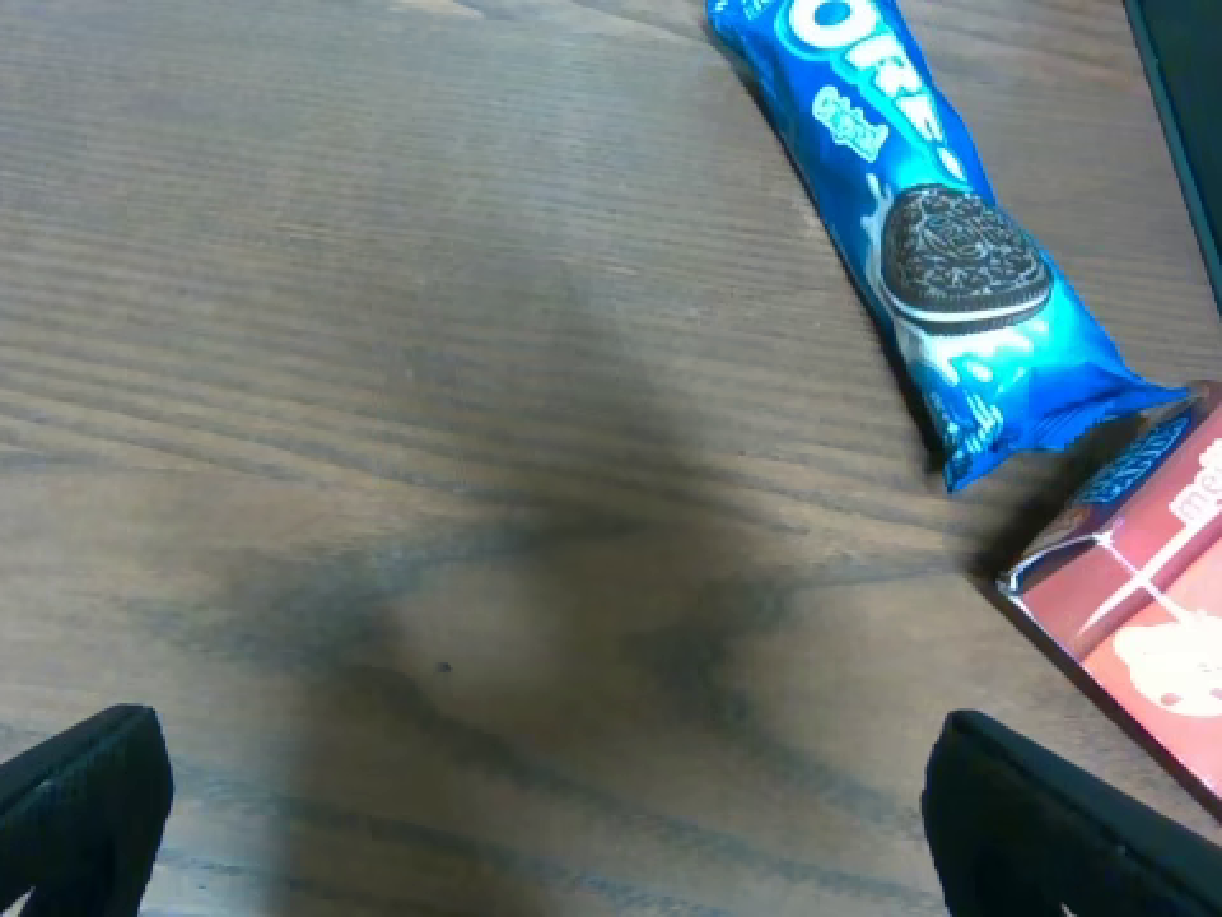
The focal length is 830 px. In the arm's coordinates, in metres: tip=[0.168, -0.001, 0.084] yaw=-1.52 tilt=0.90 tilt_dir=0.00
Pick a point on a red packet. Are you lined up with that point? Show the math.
Red packet: pixel (1182, 576)
Where the gripper would land if lowered straight down: (506, 799)
Error right in the picture ≈ 0.142 m
Error up in the picture ≈ 0.043 m
Picture right, in the arm's axes = (cos(yaw), sin(yaw)) = (cos(-1.52), sin(-1.52)) = (0.051, -0.999)
Picture up, in the arm's axes = (-sin(yaw), cos(yaw)) = (0.999, 0.051)
Move = error right * picture right + error up * picture up = 0.142 * (0.051, -0.999) + 0.043 * (0.999, 0.051) = (0.050, -0.140) m
Goal = tip + move = (0.168, -0.001) + (0.050, -0.140) = (0.218, -0.141) m
Length of the move = sqrt(0.050^2 + (-0.140)^2) = 0.149 m
Lined up (within 0.02 m)? 0.149 >= 0.02, so no
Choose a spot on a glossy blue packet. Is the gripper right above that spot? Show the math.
Glossy blue packet: pixel (1024, 378)
Where the gripper would land if lowered straight down: (506, 799)
Error right in the picture ≈ 0.121 m
Error up in the picture ≈ 0.092 m
Picture right, in the arm's axes = (cos(yaw), sin(yaw)) = (cos(-1.52), sin(-1.52)) = (0.051, -0.999)
Picture up, in the arm's axes = (-sin(yaw), cos(yaw)) = (0.999, 0.051)
Move = error right * picture right + error up * picture up = 0.121 * (0.051, -0.999) + 0.092 * (0.999, 0.051) = (0.098, -0.116) m
Goal = tip + move = (0.168, -0.001) + (0.098, -0.116) = (0.266, -0.117) m
Length of the move = sqrt(0.098^2 + (-0.116)^2) = 0.152 m
Lined up (within 0.02 m)? 0.152 >= 0.02, so no
